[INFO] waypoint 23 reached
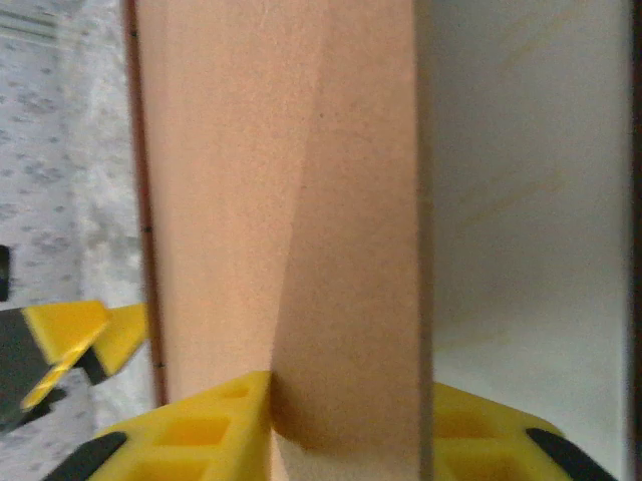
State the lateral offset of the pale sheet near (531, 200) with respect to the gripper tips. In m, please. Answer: right by 0.056
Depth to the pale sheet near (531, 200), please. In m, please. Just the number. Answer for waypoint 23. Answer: 0.105
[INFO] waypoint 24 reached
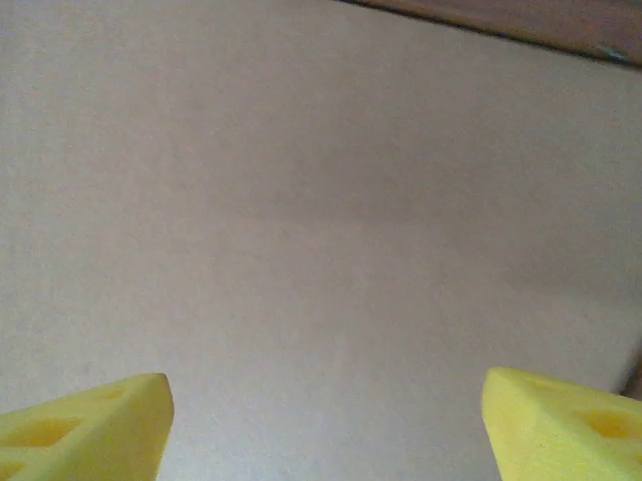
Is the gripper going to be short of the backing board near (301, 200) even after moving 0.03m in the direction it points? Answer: yes
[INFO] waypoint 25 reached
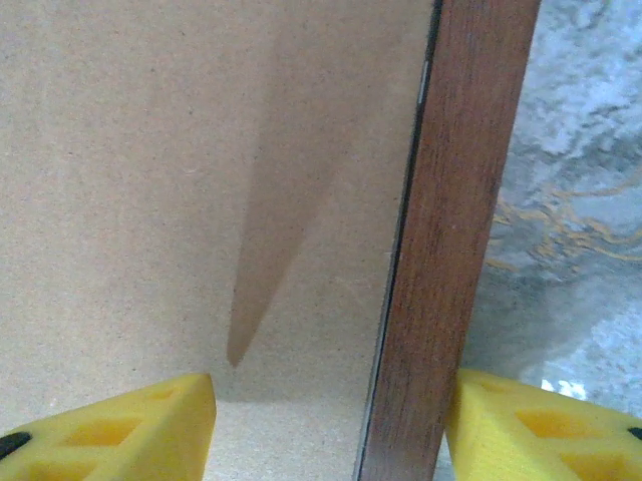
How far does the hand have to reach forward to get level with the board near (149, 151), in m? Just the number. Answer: 0.026
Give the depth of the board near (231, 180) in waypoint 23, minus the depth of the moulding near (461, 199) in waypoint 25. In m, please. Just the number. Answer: 0.043
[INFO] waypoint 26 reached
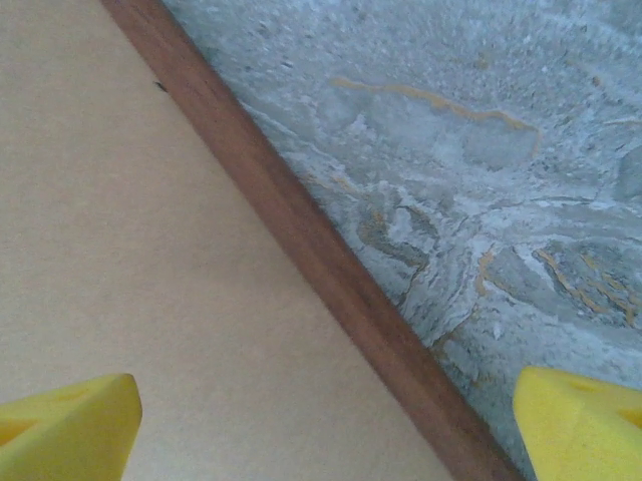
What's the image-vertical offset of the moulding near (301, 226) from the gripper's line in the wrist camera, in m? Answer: up by 0.024
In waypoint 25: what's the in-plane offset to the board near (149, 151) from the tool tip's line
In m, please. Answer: left by 0.043, up by 0.051
